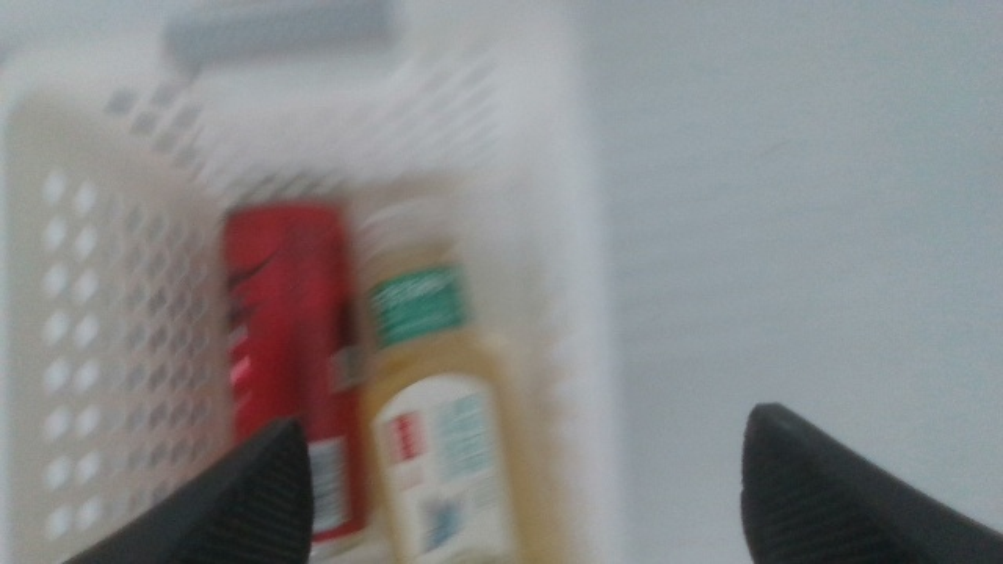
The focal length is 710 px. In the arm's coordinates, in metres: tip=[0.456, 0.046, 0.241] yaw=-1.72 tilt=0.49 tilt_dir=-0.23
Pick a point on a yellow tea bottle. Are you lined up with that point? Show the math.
Yellow tea bottle: at (438, 423)
Where the gripper would land: (501, 415)
Gap right in the picture ~ -0.024 m
Gap up in the picture ~ -0.003 m
Picture right, in the arm's axes = (cos(yaw), sin(yaw)) = (cos(-1.72), sin(-1.72)) = (-0.149, -0.989)
Picture up, in the arm's axes = (-sin(yaw), cos(yaw)) = (0.989, -0.149)
Move = gap right * picture right + gap up * picture up = -0.024 * (-0.149, -0.989) + (-0.003) * (0.989, -0.149) = (0.001, 0.024) m
New position = tip + move = (0.456, 0.046) + (0.001, 0.024) = (0.457, 0.070) m
Length of the move = sqrt(0.001**2 + 0.024**2) = 0.024 m
Lined up (within 0.02 m)? 0.024 >= 0.02, so no
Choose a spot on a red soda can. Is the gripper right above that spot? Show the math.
Red soda can: at (289, 361)
Where the gripper would land: (501, 415)
Gap right in the picture ~ -0.081 m
Gap up in the picture ~ 0.022 m
Picture right, in the arm's axes = (cos(yaw), sin(yaw)) = (cos(-1.72), sin(-1.72)) = (-0.149, -0.989)
Picture up, in the arm's axes = (-sin(yaw), cos(yaw)) = (0.989, -0.149)
Move = gap right * picture right + gap up * picture up = -0.081 * (-0.149, -0.989) + 0.022 * (0.989, -0.149) = (0.034, 0.077) m
New position = tip + move = (0.456, 0.046) + (0.034, 0.077) = (0.490, 0.123) m
Length of the move = sqrt(0.034**2 + 0.077**2) = 0.084 m
Lined up (within 0.02 m)? 0.084 >= 0.02, so no
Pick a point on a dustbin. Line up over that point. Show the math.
Dustbin: at (94, 314)
Where the gripper would land: (501, 415)
Gap right in the picture ~ -0.144 m
Gap up in the picture ~ 0.041 m
Picture right, in the arm's axes = (cos(yaw), sin(yaw)) = (cos(-1.72), sin(-1.72)) = (-0.149, -0.989)
Picture up, in the arm's axes = (-sin(yaw), cos(yaw)) = (0.989, -0.149)
Move = gap right * picture right + gap up * picture up = -0.144 * (-0.149, -0.989) + 0.041 * (0.989, -0.149) = (0.062, 0.136) m
New position = tip + move = (0.456, 0.046) + (0.062, 0.136) = (0.518, 0.182) m
Length of the move = sqrt(0.062**2 + 0.136**2) = 0.149 m
Lined up before moving (within 0.02 m)? 0.149 >= 0.02, so no
